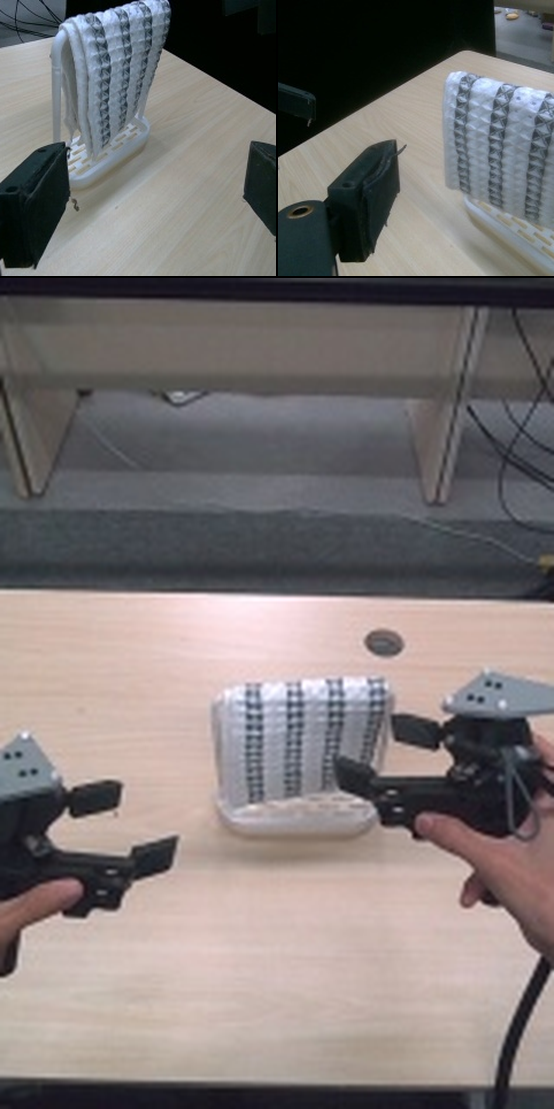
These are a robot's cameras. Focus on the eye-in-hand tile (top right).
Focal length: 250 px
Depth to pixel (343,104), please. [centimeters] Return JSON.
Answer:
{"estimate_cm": 126.1}
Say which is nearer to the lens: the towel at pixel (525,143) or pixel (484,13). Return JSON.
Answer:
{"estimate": "towel at pixel (525,143)"}
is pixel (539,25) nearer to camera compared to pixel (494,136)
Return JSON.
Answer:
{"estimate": false}
